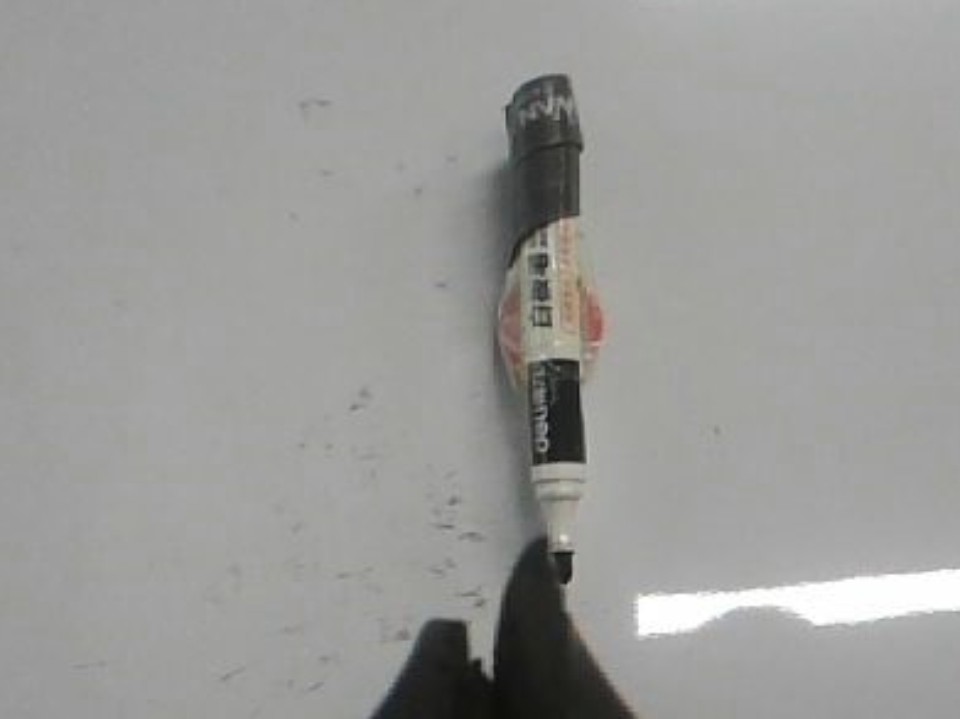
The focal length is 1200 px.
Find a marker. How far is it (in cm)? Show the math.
Pixel: (546, 325)
Opposite edges: (549, 74), (549, 553)
Span in pixels = 553 − 74 = 479 px
Actual span ≈ 13.1 cm
Distance = focal length × actual span / span in pixels = 1200 × 13.1 / 479 = 32.8 cm
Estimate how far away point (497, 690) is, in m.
0.116
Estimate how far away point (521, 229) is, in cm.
33.2
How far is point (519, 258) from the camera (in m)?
0.332
